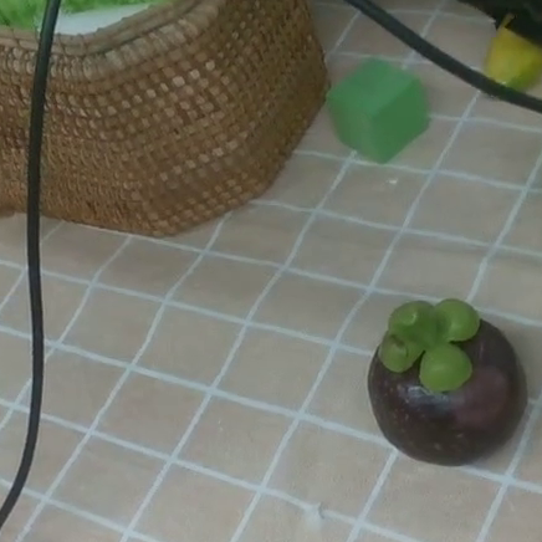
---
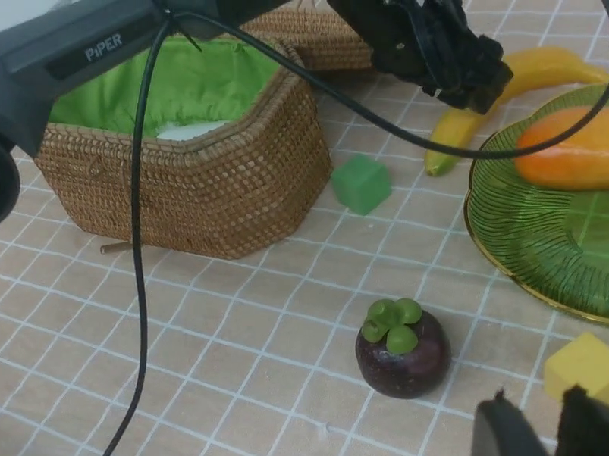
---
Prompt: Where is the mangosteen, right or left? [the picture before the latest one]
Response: right

